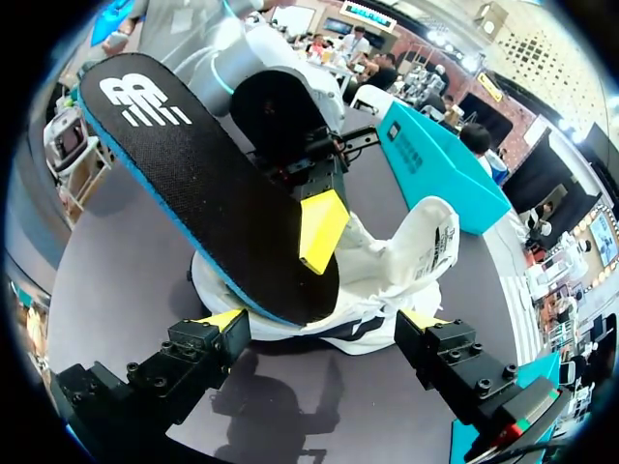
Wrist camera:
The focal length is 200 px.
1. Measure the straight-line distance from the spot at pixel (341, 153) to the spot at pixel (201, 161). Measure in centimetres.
It comes to 10.6 centimetres.
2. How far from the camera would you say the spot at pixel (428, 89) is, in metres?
The spot at pixel (428, 89) sits about 2.995 metres away.
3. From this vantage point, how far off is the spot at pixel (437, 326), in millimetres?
I'd say 71 millimetres.
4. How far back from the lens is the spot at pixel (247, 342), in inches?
The depth is 3.9 inches.
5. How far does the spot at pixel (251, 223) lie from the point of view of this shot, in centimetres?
8.4 centimetres or so.
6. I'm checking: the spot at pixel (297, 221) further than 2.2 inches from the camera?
yes
